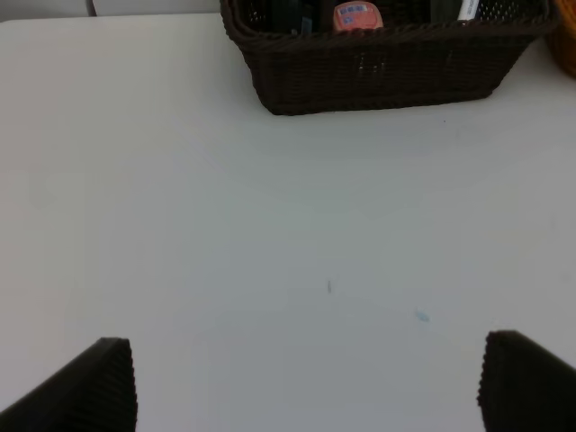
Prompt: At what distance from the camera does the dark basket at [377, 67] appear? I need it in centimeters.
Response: 34.7 cm

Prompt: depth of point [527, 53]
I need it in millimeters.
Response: 434 mm

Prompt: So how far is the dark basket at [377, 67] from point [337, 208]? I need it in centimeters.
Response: 9.4 cm

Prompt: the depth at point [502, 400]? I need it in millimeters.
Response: 110 mm

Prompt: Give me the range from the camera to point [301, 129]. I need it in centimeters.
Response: 37.8 cm

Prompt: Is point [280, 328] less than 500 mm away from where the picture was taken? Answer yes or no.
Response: yes

